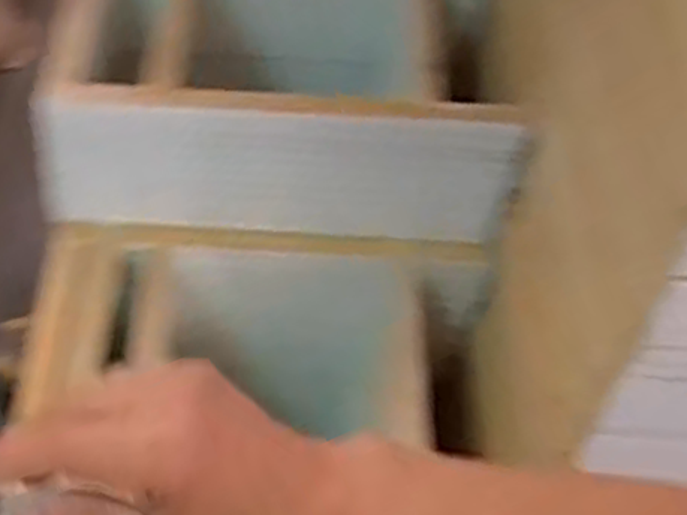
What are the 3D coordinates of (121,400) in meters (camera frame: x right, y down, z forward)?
(-0.083, 0.053, 0.372)

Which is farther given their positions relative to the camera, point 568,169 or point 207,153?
point 207,153

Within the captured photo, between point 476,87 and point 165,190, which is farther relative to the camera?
point 476,87

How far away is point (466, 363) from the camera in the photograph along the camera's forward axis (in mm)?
1066

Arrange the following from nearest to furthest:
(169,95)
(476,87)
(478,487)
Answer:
1. (478,487)
2. (169,95)
3. (476,87)

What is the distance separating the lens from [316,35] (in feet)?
3.788

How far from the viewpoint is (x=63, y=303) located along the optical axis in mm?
876

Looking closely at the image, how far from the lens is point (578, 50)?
0.778 m

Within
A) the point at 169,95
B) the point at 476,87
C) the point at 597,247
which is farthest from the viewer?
the point at 476,87

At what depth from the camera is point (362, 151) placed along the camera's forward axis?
2.909ft

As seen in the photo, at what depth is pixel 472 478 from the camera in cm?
39.6

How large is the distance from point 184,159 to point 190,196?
0.126 ft

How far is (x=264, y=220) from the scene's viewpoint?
0.937 metres

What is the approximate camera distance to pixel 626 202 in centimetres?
65.7

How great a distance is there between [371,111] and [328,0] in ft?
1.002

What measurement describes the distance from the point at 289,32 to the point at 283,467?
2.733 feet

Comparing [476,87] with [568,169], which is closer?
[568,169]

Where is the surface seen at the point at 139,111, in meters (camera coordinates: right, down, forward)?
(-0.177, -0.127, 0.878)

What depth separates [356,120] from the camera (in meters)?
0.871

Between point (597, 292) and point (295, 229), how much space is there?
1.062 feet

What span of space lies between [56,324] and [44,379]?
5.5 cm

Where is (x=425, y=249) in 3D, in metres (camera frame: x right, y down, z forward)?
(0.072, -0.007, 0.932)

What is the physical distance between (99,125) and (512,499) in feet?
1.974
